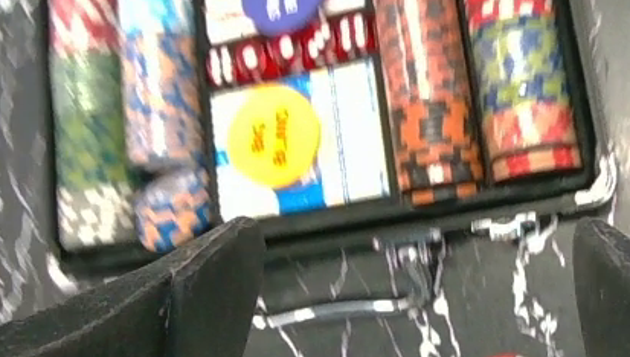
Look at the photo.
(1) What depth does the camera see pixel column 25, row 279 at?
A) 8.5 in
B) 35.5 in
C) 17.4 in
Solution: C)
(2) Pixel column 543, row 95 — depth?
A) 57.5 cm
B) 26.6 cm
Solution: B)
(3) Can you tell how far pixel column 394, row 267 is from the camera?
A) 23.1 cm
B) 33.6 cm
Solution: B)
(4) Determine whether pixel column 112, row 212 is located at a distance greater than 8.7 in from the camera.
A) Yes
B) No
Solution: A)
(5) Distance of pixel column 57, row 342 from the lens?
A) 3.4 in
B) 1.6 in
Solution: A)
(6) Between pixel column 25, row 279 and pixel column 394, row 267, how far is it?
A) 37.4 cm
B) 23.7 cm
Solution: B)
